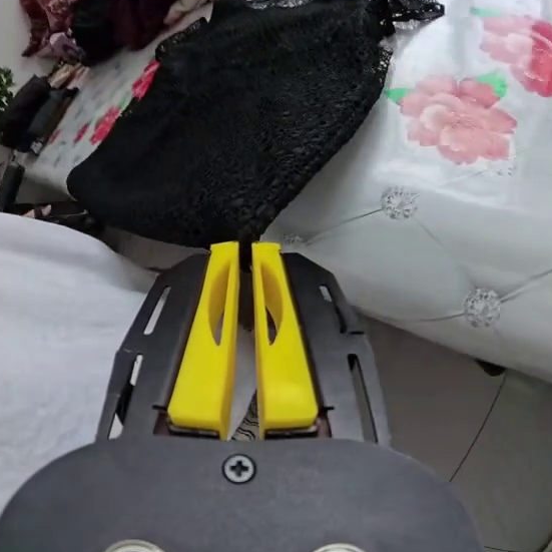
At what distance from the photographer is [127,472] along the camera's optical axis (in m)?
0.04

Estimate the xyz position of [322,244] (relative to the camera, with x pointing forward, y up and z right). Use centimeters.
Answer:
(29.2, 3.2, 4.9)

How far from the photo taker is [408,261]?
0.25 meters

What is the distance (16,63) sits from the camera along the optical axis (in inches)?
38.04

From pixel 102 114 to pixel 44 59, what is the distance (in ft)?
5.06

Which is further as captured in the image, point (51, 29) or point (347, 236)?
point (51, 29)

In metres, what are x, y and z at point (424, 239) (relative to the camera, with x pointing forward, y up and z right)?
(0.246, 0.031, 0.141)

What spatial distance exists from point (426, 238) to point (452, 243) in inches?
1.00

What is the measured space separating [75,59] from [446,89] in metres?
1.89

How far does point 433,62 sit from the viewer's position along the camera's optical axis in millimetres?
274

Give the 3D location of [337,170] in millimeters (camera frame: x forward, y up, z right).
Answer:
(295, 114, 71)

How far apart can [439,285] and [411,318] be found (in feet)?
0.14

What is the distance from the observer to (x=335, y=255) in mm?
287

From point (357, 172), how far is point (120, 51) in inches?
46.35

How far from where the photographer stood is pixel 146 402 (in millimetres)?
61

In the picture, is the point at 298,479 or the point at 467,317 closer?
the point at 298,479

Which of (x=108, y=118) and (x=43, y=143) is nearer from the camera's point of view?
(x=108, y=118)

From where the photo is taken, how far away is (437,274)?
0.784 feet

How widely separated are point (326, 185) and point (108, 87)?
91.2 cm

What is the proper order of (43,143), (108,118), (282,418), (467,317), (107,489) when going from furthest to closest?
(43,143) → (108,118) → (467,317) → (282,418) → (107,489)

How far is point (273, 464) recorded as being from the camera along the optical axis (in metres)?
0.05

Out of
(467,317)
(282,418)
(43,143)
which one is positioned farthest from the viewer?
(43,143)

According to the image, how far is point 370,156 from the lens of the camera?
0.28 meters
